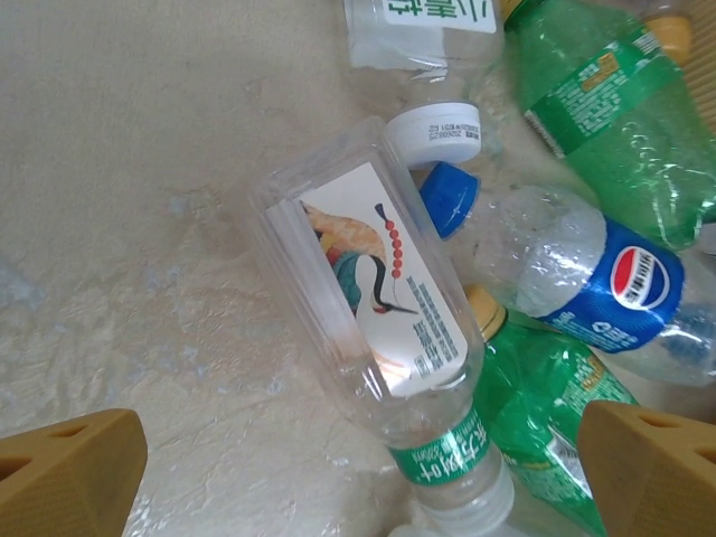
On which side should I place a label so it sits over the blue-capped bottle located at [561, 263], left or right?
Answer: right
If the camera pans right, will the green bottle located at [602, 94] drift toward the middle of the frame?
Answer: yes
